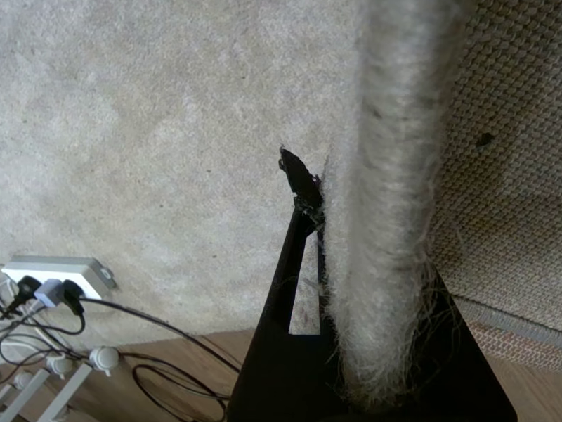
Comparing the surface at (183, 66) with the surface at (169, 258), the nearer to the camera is the surface at (183, 66).
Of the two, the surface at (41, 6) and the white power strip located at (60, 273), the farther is the white power strip located at (60, 273).
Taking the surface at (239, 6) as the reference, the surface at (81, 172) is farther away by 22.9 centimetres.
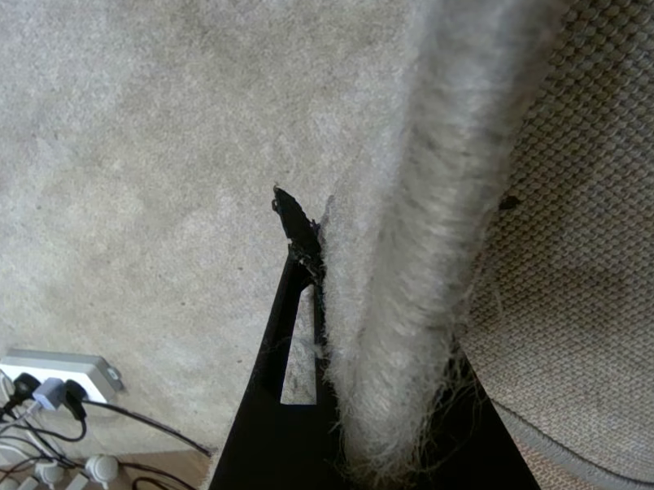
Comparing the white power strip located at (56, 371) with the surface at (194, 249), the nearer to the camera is the surface at (194, 249).
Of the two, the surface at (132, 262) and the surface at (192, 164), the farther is the surface at (132, 262).
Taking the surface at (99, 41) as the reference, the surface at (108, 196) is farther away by 10.0 centimetres.
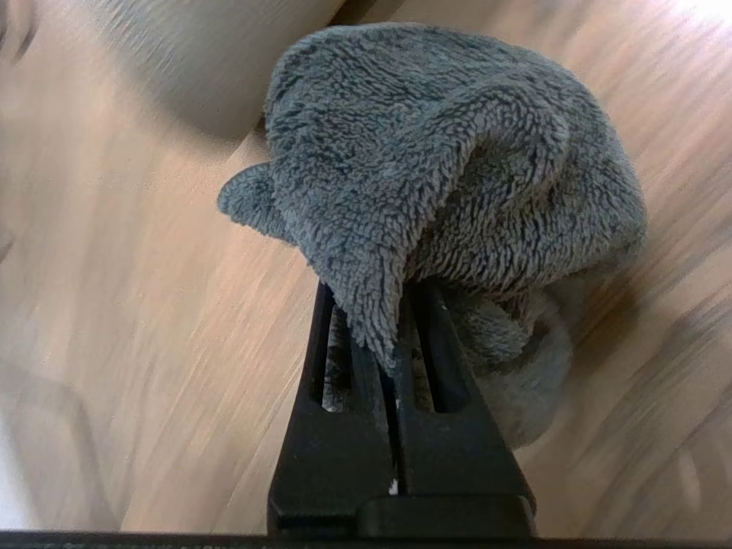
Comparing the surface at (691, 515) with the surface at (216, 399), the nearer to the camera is the surface at (691, 515).
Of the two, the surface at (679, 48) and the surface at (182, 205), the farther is the surface at (182, 205).
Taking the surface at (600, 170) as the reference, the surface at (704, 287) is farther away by 5.2 centimetres.
